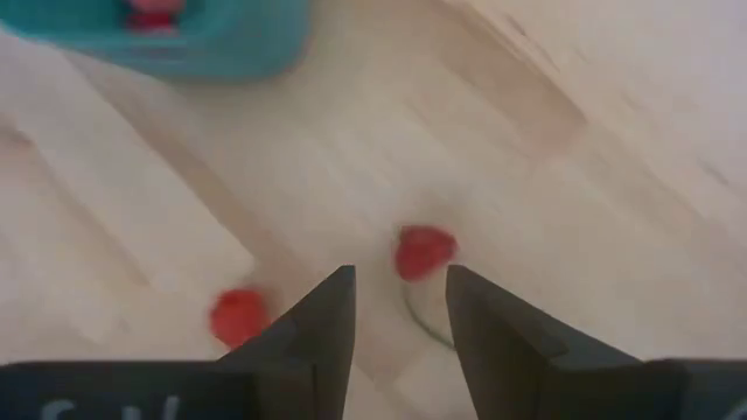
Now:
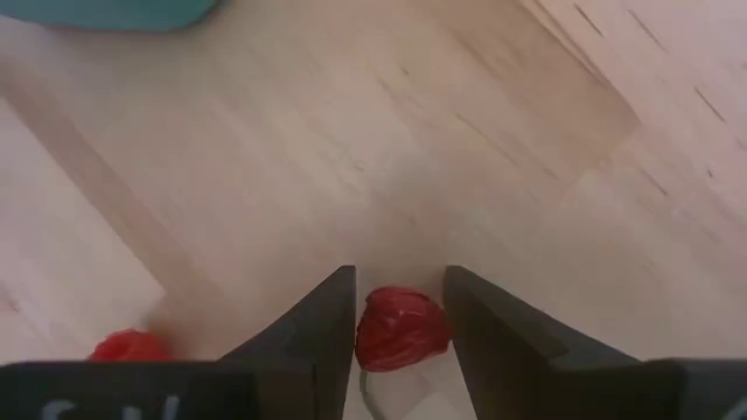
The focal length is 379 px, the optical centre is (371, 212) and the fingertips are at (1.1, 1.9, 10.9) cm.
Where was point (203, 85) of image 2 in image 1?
[285, 115]
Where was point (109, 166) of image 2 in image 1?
[214, 172]
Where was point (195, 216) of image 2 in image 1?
[279, 204]
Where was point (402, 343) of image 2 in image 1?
[431, 256]
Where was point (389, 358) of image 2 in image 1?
[423, 271]
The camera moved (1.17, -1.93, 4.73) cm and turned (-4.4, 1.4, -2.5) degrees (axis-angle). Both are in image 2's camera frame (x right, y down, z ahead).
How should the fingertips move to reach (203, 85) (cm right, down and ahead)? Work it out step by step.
In image 1: (285, 115)
Lens distortion: small
Corrected for the turn = (285, 115) rotated by (4.4, -1.4, 2.5) degrees = (278, 79)
Shift in x = 278 - 203 = 75 px
Pixels from centre = 278 - 371 = -93 px
Depth = (focal length * move right - pixels from centre * move ahead) / shift = (379 * 1.17 - (-93) * 4.73) / 75 = (443.43 - (-439.89)) / 75 = 883.32 / 75 = 11.8 cm
Right of the camera = (x - centre x) * depth / focal length = (203 - 371) * 11.8 / 379 = -5.2 cm
Down from the camera = (y - centre y) * depth / focal length = (85 - 212) * 11.8 / 379 = -4.0 cm
Offset = (right, down, depth) - fingertips = (-5.2, -4.0, 11.8) - (1.1, 1.9, 10.9) = (-6.3, -5.9, 0.9) cm
Between the fingers? no
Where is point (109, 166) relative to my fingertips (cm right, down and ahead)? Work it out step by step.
In image 1: (214, 172)
Lens distortion: small
Corrected for the turn = (214, 172) rotated by (4.4, -1.4, 2.5) degrees = (204, 134)
Shift in x = 204 - 109 = 95 px
Pixels from centre = 204 - 371 = -167 px
Depth = (focal length * move right - pixels from centre * move ahead) / shift = (379 * 1.17 - (-167) * 4.73) / 95 = (443.43 - (-789.91)) / 95 = 1233.34 / 95 = 13.0 cm
Right of the camera = (x - centre x) * depth / focal length = (109 - 371) * 13.0 / 379 = -9.0 cm
Down from the camera = (y - centre y) * depth / focal length = (166 - 212) * 13.0 / 379 = -1.6 cm
Offset = (right, down, depth) - fingertips = (-9.0, -1.6, 13.0) - (1.1, 1.9, 10.9) = (-10.1, -3.5, 2.1) cm
Between the fingers? no
